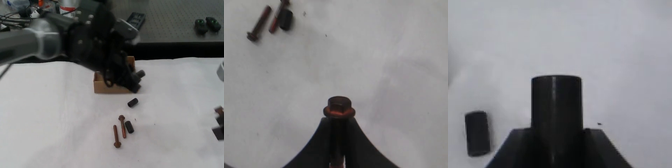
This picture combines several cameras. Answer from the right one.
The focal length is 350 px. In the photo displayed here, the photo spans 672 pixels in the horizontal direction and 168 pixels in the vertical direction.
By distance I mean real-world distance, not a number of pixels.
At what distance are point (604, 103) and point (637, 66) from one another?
4.8 centimetres

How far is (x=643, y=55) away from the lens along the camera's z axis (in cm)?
32.8

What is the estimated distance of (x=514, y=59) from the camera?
318 millimetres

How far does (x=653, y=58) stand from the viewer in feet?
1.076

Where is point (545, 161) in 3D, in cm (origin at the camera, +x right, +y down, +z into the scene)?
(-0.5, 2.4, 11.0)

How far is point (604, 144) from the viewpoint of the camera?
0.104 m

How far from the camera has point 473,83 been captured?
0.307 metres

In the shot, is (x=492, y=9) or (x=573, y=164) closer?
(x=573, y=164)

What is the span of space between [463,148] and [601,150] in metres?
0.210

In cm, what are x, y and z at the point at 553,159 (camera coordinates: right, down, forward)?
(-0.2, 2.3, 10.9)

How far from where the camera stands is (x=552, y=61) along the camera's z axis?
0.320 m

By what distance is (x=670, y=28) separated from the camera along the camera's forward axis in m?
0.340

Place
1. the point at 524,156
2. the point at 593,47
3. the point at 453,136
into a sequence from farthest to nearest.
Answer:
1. the point at 593,47
2. the point at 453,136
3. the point at 524,156

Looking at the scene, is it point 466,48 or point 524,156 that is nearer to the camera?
point 524,156

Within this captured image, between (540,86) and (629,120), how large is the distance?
0.203 meters

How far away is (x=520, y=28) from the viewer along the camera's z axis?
32.9cm

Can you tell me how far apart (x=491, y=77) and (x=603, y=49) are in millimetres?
106

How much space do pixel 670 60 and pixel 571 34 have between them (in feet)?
0.309

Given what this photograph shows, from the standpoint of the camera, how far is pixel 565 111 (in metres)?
0.112

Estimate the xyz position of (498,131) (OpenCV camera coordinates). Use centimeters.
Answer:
(-5.1, 3.9, 29.4)

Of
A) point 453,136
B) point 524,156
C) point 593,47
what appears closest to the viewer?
point 524,156

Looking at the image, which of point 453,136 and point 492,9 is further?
point 492,9

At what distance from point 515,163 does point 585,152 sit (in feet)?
0.079
